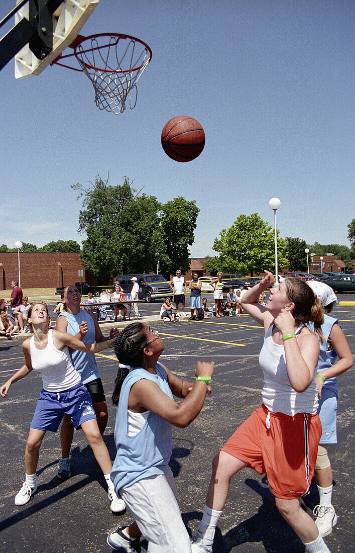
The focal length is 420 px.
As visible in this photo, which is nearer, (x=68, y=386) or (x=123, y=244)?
(x=68, y=386)

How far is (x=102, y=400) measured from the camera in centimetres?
418

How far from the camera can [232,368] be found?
8.22 metres

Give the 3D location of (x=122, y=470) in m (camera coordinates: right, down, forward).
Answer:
(-0.32, 1.11, 2.40)

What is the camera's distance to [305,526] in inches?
95.9

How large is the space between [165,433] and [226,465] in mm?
508

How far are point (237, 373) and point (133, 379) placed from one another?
5.61 m

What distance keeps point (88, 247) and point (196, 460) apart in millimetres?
42377

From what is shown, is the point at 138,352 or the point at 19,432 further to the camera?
the point at 19,432

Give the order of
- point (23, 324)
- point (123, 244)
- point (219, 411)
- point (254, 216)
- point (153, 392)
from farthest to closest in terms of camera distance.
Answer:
point (254, 216) > point (123, 244) > point (23, 324) > point (219, 411) > point (153, 392)

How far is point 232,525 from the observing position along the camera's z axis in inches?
123

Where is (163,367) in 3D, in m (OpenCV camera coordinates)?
(-0.09, 0.61, 2.82)

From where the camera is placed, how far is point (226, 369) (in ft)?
26.6

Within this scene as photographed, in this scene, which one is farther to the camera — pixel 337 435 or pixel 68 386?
pixel 337 435

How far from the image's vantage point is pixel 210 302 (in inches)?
1080

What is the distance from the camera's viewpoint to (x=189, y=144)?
23.4 ft

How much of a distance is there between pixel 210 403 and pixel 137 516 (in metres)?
3.79

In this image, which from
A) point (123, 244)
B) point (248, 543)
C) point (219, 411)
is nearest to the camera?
point (248, 543)

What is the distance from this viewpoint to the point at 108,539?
9.07 feet

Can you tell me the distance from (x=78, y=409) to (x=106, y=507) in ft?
2.69

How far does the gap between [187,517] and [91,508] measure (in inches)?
31.9

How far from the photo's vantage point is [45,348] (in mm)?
3736

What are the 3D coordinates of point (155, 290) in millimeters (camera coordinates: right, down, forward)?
(-1626, 1016, 31016)
